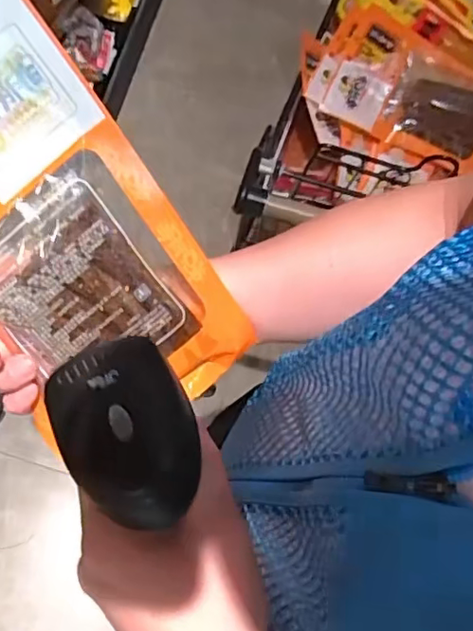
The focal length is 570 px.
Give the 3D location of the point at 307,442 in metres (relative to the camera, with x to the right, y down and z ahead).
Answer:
(0.038, 0.075, 0.331)

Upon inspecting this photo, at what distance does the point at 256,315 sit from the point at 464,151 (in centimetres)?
60.2

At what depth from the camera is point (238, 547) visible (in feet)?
0.808

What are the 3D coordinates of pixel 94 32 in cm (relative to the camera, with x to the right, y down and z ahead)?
(-39.1, -73.6, 156.9)

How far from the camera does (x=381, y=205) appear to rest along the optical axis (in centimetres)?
41.0

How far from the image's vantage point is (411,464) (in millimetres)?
251

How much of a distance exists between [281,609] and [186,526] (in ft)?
0.277

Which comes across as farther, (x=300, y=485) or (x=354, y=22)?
(x=354, y=22)

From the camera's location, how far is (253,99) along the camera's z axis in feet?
6.511

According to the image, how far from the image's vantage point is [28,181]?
12.73 inches

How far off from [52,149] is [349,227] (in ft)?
0.647

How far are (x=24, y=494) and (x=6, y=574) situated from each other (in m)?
0.196

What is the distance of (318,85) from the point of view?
0.881 metres

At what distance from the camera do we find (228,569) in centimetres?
23.6

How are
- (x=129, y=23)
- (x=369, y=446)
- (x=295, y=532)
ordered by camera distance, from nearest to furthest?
(x=369, y=446), (x=295, y=532), (x=129, y=23)

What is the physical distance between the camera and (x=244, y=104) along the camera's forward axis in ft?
6.488

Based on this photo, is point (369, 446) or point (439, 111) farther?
point (439, 111)

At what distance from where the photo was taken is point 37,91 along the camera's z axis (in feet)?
1.011

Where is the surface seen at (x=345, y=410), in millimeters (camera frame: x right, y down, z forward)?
(54, 52, 309)

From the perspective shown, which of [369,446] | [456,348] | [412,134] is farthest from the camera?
[412,134]

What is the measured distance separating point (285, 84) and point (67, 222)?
185.2 cm

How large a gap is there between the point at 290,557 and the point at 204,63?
1.865 metres

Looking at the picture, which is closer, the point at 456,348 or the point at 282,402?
the point at 456,348
